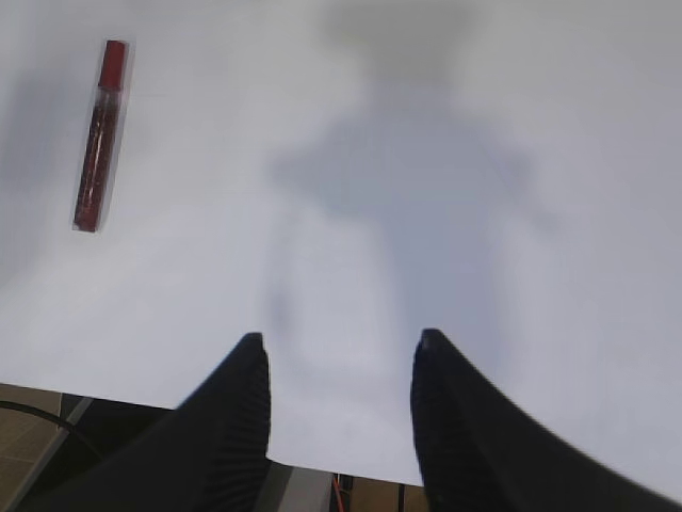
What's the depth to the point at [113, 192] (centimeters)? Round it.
~36 centimeters.
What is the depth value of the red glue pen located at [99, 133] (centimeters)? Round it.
~35 centimeters.
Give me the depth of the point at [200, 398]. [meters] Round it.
~0.09 meters.
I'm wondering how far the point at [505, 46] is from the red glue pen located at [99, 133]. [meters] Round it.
~0.28 meters.
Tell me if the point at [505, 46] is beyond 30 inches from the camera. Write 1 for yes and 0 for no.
0
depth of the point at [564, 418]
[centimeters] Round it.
~34 centimeters.
